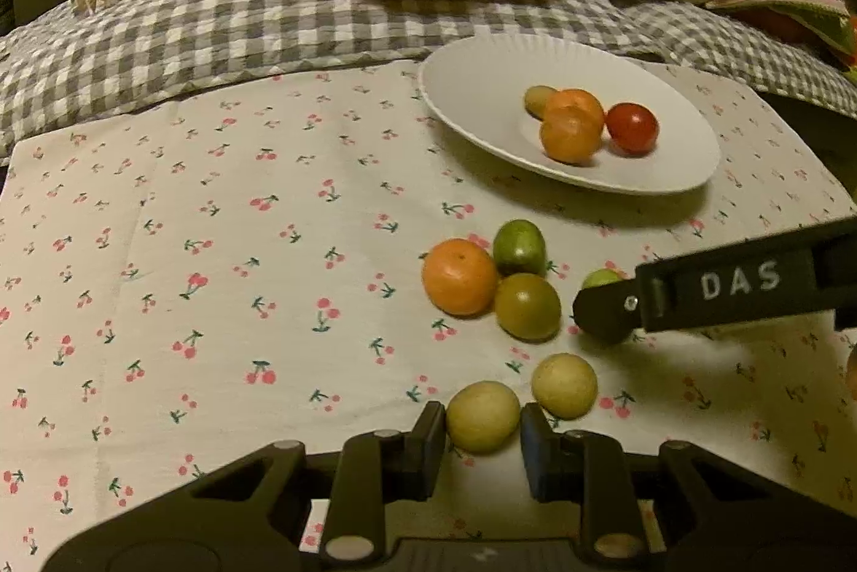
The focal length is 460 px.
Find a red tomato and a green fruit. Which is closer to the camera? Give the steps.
Red tomato: at (632, 127), depth: about 27.5 cm
Green fruit: at (519, 247), depth: about 21.5 cm
Depths: 21.5 < 27.5
Answer: green fruit
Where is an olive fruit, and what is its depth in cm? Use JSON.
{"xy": [528, 305], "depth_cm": 19.5}
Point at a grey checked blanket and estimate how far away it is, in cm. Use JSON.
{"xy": [243, 34], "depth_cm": 29.4}
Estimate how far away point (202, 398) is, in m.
0.168
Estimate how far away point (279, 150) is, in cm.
26.5
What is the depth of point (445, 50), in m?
0.299
